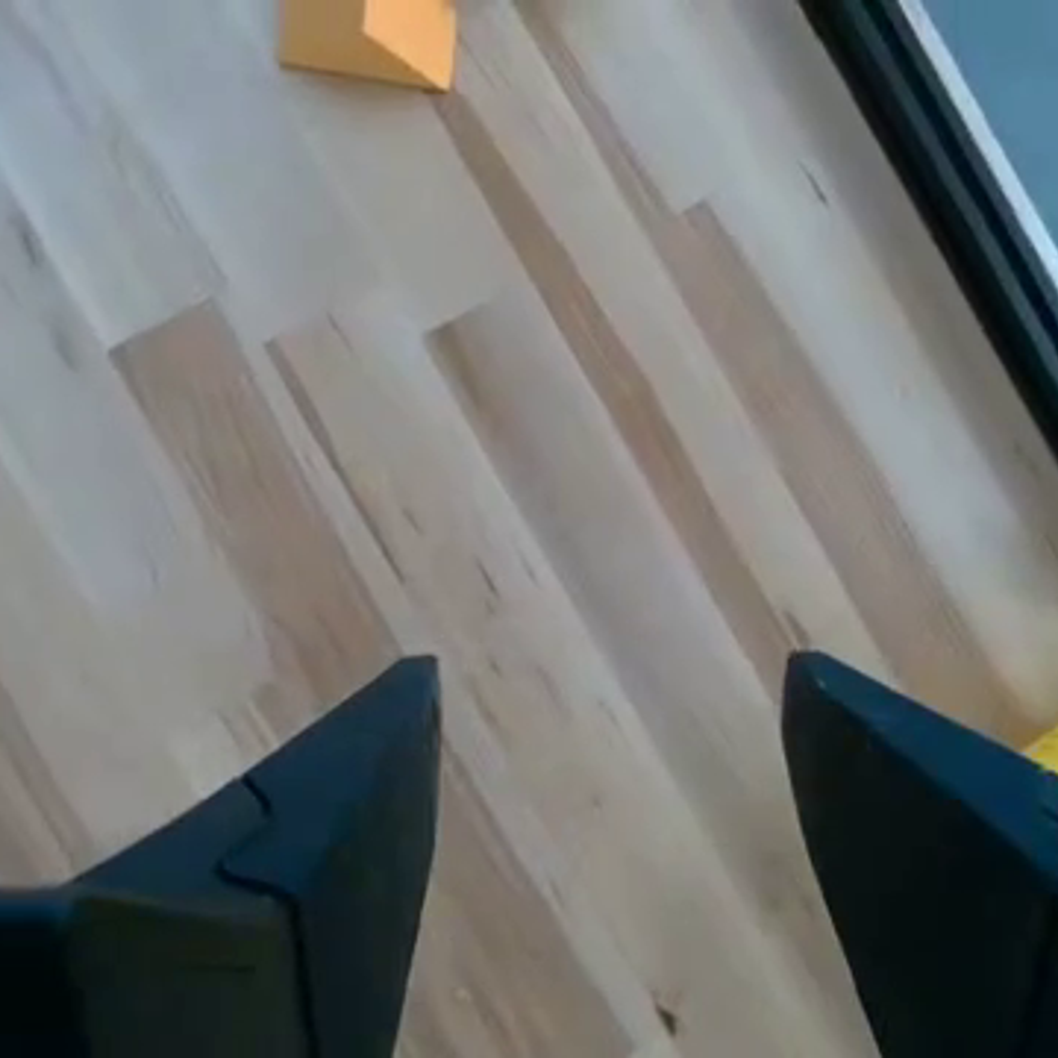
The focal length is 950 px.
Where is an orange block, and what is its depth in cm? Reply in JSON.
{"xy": [386, 45], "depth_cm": 30.0}
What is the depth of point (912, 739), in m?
0.081
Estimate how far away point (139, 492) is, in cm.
30.6
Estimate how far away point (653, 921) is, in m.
0.327
